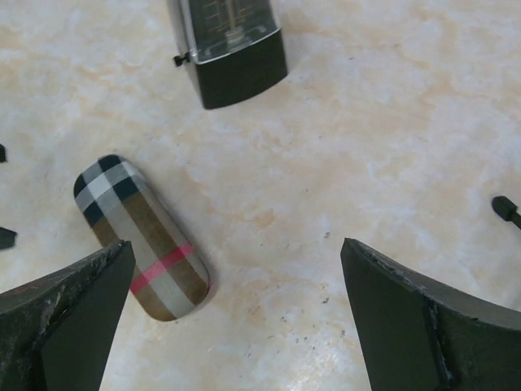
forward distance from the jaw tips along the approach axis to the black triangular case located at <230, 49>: 20 cm
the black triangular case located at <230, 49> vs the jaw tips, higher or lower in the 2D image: higher
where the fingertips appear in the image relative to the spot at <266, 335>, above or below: above
